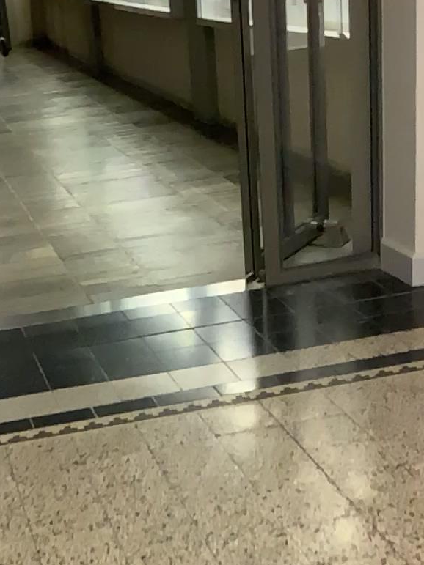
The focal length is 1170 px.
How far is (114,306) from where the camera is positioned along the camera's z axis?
4.71 meters

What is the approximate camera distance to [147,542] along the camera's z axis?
284cm

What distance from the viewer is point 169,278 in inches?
197

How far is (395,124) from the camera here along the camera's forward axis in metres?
4.60

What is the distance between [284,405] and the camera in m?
3.61

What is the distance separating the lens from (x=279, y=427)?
3.46m

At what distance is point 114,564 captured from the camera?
274cm

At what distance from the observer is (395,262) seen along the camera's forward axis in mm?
4761
